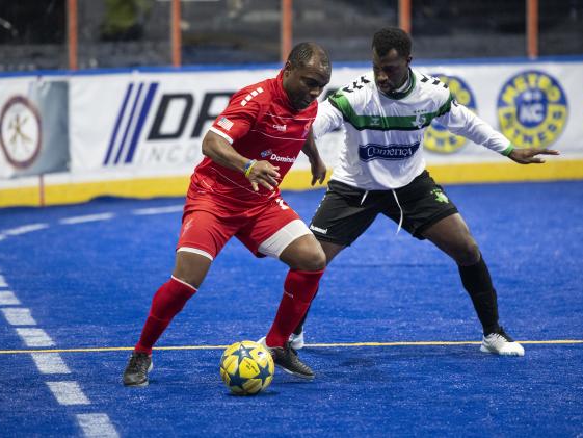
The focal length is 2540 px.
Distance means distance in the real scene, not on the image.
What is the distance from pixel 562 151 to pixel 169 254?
11.5 metres

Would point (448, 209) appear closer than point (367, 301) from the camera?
Yes

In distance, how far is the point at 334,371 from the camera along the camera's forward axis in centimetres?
1447

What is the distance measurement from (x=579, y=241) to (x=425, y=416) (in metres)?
12.2

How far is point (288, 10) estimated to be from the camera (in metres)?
34.7

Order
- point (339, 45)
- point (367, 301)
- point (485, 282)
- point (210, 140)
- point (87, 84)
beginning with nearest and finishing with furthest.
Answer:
point (210, 140), point (485, 282), point (367, 301), point (87, 84), point (339, 45)

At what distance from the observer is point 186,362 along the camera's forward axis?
14.8 meters

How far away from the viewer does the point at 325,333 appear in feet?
54.5

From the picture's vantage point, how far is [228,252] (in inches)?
941

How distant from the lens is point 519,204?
29.8m

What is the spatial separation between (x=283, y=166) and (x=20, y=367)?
1940 millimetres

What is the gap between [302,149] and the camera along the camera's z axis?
14992 millimetres

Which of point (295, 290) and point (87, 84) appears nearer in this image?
point (295, 290)

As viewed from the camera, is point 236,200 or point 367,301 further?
point 367,301

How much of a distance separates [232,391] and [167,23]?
21.2 m

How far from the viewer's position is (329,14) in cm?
3647

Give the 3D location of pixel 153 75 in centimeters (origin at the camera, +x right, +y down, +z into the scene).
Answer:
(-167, -173, 3061)

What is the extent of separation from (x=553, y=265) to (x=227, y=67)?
34.3 ft

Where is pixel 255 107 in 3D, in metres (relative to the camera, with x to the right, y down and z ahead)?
(-0.19, -0.59, 13.46)

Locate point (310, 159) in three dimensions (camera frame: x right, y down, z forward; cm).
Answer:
(11, -35, 1520)

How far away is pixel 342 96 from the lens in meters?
15.2

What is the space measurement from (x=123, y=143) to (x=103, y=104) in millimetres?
558

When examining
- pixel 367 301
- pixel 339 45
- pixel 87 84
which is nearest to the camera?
pixel 367 301
